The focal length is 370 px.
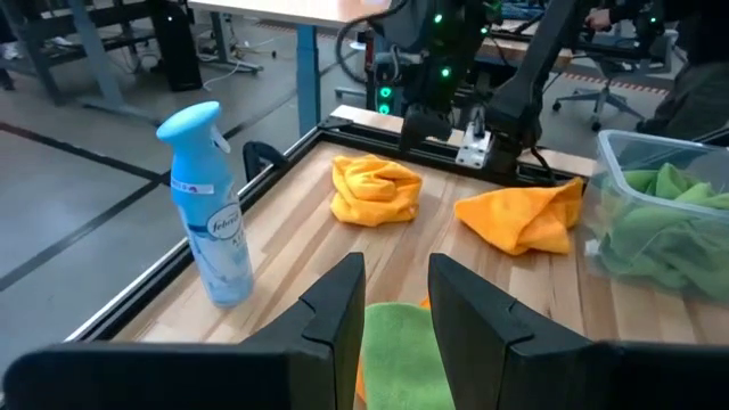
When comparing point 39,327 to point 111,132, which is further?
point 111,132

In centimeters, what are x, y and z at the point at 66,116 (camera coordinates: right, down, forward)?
(-217.5, -66.3, 264.0)

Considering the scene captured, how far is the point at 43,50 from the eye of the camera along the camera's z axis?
9.153 ft

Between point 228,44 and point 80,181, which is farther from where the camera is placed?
point 228,44

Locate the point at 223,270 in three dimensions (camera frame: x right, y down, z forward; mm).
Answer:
(-160, 69, 411)

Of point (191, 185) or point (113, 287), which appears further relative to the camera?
point (113, 287)

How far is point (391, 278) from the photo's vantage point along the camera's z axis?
499 mm

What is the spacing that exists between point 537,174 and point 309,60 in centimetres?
132.5

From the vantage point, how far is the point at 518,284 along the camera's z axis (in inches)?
19.69

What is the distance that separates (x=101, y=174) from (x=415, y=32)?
2.359 meters

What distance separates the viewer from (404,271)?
510 mm

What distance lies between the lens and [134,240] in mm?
1716

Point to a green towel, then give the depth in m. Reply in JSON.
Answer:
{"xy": [399, 365], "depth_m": 0.346}

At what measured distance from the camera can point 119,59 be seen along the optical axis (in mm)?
3546

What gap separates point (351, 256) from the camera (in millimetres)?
100

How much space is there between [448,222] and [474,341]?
535 millimetres

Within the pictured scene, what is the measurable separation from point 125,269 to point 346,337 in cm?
184.6

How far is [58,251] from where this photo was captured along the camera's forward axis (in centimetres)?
164.9
